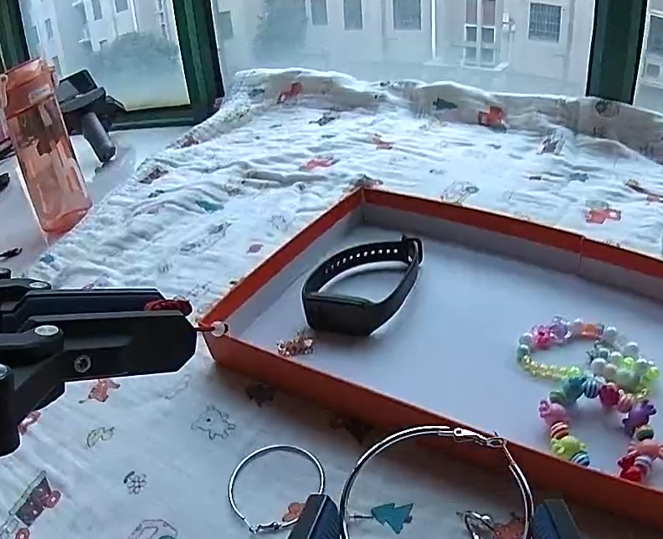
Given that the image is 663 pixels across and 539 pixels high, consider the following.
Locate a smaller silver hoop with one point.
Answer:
[275,487]

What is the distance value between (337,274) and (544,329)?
0.150 meters

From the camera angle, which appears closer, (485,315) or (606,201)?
(485,315)

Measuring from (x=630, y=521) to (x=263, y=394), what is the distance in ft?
0.689

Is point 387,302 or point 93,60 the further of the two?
point 93,60

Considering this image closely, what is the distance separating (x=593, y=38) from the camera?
0.509 metres

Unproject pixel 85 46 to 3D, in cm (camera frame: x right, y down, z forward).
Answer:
(-52.9, -48.5, 92.6)

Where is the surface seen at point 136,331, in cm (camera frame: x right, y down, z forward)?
(-5.9, 1.6, 14.5)

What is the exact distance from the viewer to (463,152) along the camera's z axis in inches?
20.96

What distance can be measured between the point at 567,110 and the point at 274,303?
414mm

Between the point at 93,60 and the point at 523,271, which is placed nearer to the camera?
the point at 523,271

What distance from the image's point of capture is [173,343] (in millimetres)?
155

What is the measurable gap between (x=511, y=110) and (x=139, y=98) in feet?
2.330

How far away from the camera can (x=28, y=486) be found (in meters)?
0.257

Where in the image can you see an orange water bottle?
(45, 159)

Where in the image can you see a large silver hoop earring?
(436, 516)

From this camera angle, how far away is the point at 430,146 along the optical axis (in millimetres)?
548

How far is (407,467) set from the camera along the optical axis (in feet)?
0.773

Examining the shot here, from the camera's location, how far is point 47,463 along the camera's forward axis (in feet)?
0.887

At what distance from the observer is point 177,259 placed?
0.439 m
